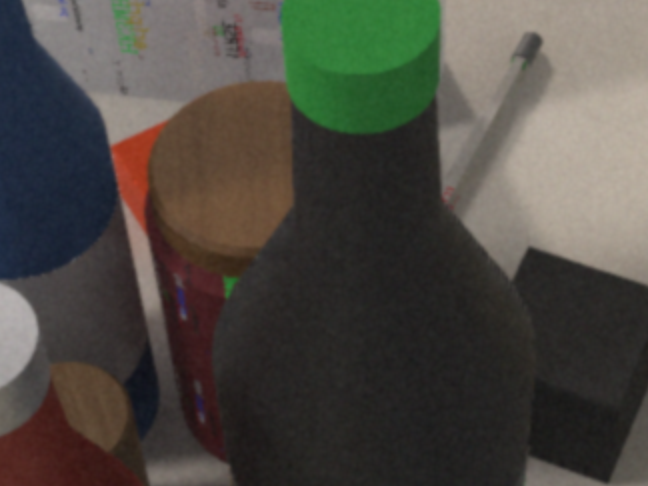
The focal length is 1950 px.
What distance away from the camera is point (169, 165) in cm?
56.6

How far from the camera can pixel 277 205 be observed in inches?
21.87

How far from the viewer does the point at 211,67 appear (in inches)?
28.62

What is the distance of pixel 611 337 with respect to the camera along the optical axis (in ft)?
2.036

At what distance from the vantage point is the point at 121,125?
74.3cm

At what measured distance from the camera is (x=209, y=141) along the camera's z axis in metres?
0.570
